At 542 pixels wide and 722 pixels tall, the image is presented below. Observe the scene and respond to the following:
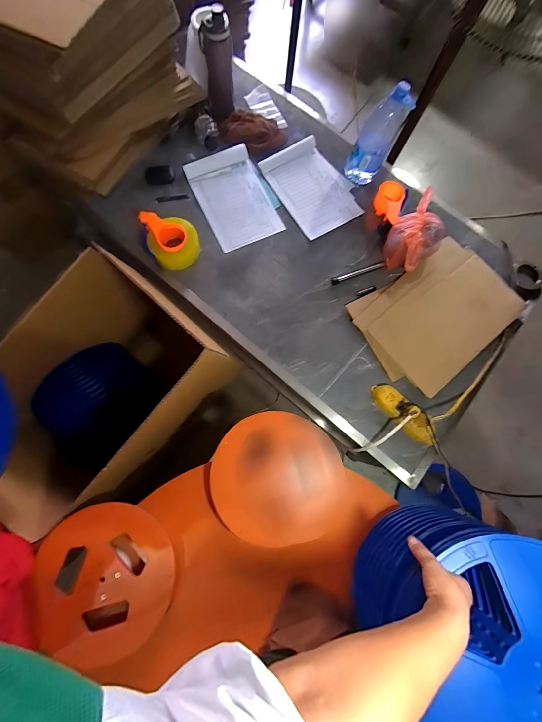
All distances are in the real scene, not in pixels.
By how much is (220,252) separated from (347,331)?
43.5 centimetres

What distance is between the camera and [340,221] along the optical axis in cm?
91.2

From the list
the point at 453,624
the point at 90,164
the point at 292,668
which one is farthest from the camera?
the point at 90,164

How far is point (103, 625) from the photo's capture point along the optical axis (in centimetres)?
56.7

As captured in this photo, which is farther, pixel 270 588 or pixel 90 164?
pixel 90 164

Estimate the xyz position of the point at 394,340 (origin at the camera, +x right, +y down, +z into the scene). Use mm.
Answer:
(338, -56, 814)

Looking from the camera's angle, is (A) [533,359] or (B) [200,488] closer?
(B) [200,488]

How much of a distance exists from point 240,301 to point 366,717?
0.761 meters

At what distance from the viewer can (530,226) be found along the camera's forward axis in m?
1.321

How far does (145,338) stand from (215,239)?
1.535 feet

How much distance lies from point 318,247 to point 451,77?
127.2cm

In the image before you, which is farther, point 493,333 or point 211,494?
point 493,333

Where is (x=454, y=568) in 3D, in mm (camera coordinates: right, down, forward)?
(259, 294, 420)

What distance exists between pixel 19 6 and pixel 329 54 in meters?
2.005

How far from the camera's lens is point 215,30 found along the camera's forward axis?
777 mm

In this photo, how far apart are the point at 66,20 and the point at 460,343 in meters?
1.158

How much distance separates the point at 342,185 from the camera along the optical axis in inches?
37.34

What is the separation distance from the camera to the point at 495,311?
84.1 centimetres

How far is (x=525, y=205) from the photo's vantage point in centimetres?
163.1

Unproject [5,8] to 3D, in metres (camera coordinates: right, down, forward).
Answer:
(-0.533, -0.709, 0.597)

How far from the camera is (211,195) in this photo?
91.0 cm

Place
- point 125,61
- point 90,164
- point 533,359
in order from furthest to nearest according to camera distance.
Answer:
1. point 533,359
2. point 90,164
3. point 125,61

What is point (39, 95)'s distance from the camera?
2.121ft
